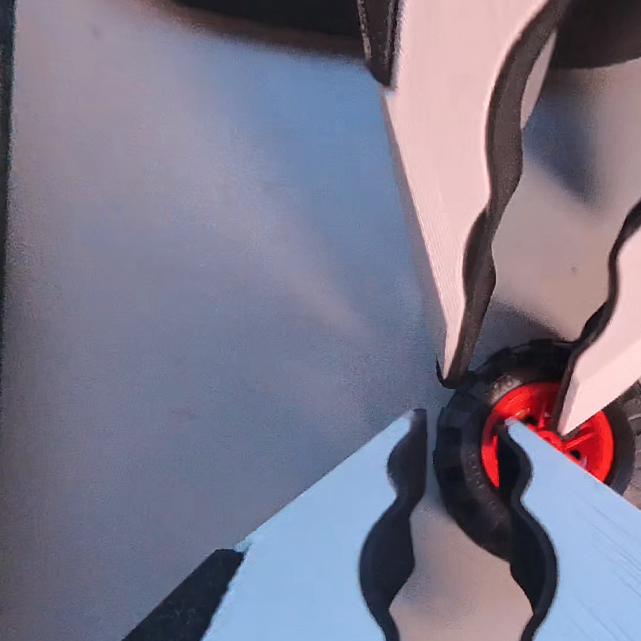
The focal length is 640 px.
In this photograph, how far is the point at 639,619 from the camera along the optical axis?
69 mm

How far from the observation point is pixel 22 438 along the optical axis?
0.199 m

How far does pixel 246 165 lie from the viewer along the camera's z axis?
0.203 m

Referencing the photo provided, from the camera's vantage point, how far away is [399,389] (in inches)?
6.97

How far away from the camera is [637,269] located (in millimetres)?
109

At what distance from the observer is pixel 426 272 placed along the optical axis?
13.9 cm
